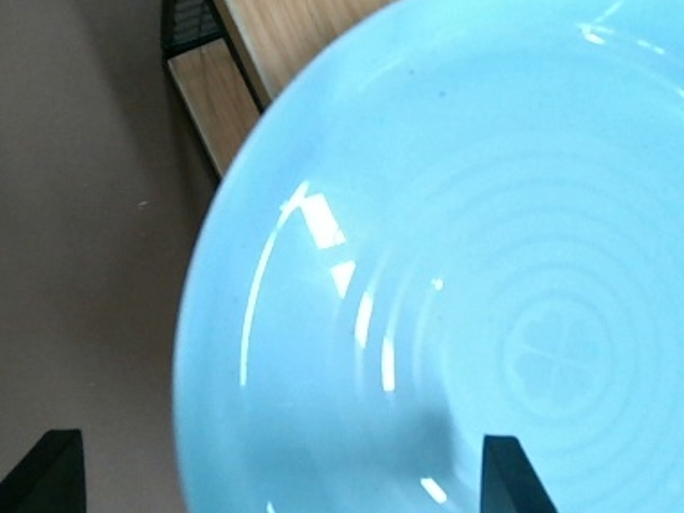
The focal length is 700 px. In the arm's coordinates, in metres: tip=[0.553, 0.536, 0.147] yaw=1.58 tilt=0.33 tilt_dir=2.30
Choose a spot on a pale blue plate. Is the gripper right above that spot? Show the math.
Pale blue plate: at (553, 211)
Where the gripper would land: (289, 454)
Gap right in the picture: about 0.062 m
Gap up in the picture: about 0.056 m
Picture right, in the arm's axes = (cos(yaw), sin(yaw)) = (cos(1.58), sin(1.58)) = (-0.009, 1.000)
Picture up, in the arm's axes = (-sin(yaw), cos(yaw)) = (-1.000, -0.009)
Move = gap right * picture right + gap up * picture up = 0.062 * (-0.009, 1.000) + 0.056 * (-1.000, -0.009) = (-0.057, 0.061) m
Goal = tip + move = (0.553, 0.536) + (-0.057, 0.061) = (0.496, 0.597) m
Length of the move = sqrt((-0.057)^2 + 0.061^2) = 0.083 m
Lined up (within 0.02 m)? 0.083 >= 0.02, so no
